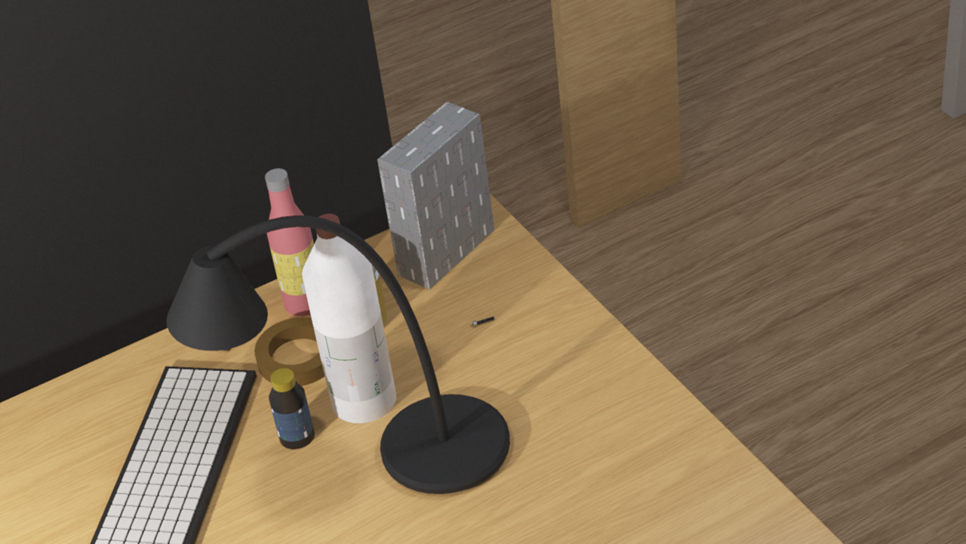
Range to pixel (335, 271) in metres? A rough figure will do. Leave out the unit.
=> 2.2
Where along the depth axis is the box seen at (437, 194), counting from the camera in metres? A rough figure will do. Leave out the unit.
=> 2.5
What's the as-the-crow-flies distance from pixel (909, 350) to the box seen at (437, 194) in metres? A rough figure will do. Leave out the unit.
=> 1.5
